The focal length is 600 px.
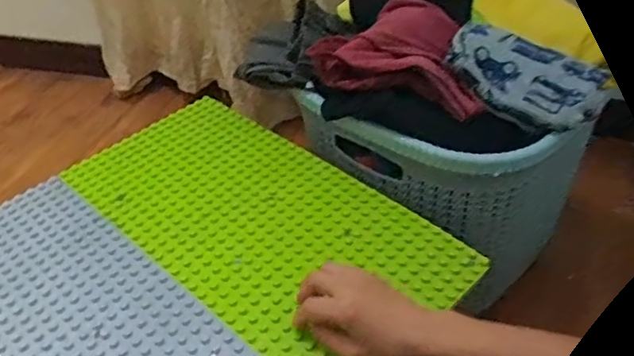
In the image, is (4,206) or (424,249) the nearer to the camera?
(424,249)

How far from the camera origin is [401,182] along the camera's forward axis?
2.581 feet

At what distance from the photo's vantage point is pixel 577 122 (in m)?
0.707

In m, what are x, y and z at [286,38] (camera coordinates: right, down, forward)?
(-0.047, -0.216, 0.920)

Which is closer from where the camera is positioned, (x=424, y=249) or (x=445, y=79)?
(x=424, y=249)

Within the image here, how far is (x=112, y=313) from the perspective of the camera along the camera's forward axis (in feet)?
2.011

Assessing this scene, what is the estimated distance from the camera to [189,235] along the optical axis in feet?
2.287

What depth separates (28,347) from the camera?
58.6cm

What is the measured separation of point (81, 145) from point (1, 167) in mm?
175

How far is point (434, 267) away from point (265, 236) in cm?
19.6

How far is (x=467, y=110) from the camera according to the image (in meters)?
0.749

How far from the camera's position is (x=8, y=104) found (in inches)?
55.75

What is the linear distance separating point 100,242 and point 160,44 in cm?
79.7

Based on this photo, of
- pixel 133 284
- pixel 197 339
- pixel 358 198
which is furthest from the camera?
pixel 358 198

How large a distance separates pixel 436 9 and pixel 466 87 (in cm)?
15.4

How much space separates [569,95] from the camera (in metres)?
0.715

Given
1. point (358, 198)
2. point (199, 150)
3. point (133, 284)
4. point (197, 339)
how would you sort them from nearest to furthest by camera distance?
point (197, 339)
point (133, 284)
point (358, 198)
point (199, 150)

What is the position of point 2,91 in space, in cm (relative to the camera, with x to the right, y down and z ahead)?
(-76.0, -20.9, 144.0)

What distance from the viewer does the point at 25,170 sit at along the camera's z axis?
1.343m

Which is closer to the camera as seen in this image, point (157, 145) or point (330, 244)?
point (330, 244)

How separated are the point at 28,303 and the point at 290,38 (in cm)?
51.8

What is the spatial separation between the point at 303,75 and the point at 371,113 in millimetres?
109

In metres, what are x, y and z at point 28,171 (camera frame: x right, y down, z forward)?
(-0.653, -0.015, 1.348)
